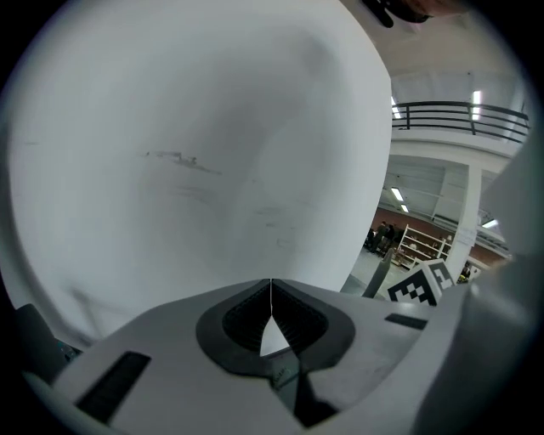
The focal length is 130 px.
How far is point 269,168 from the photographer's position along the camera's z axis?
0.890ft

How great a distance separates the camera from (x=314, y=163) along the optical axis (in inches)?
12.55

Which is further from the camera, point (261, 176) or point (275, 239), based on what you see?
point (275, 239)

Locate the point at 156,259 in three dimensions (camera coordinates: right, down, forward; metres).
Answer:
(-0.247, 0.093, 0.215)

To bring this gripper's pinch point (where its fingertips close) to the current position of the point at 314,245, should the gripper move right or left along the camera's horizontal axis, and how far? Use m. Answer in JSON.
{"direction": "right", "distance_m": 0.138}

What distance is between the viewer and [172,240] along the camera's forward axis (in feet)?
0.73

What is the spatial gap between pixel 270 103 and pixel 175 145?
21.7cm

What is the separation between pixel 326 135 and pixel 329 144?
0.085ft

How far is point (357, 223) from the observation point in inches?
19.88

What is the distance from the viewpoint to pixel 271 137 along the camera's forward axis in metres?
0.26

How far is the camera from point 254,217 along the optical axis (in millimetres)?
286

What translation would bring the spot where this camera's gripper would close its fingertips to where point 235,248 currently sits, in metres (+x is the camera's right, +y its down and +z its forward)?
(-0.090, 0.022, 0.180)

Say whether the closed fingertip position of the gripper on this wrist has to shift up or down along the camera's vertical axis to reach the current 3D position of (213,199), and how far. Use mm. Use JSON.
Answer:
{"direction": "up", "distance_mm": 88}

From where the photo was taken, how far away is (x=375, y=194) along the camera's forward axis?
1.744 feet

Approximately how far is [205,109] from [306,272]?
53.9 centimetres

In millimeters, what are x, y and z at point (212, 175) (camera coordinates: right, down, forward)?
(-113, -79, 226)

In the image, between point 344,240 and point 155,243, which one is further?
point 344,240

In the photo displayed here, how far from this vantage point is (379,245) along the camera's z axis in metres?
5.20

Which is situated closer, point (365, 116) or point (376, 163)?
point (365, 116)

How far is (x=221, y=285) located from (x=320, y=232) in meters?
0.34

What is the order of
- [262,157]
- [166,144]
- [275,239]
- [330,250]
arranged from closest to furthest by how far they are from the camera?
1. [166,144]
2. [262,157]
3. [275,239]
4. [330,250]

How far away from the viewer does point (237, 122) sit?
0.714ft

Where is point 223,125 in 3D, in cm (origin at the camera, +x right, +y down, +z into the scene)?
(-9.1, -17.7, 20.9)

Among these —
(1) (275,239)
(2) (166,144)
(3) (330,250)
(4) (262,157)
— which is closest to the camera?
(2) (166,144)

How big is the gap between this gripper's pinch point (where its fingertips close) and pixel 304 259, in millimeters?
326

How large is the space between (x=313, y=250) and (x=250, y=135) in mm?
378

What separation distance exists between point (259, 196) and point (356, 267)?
4647 millimetres
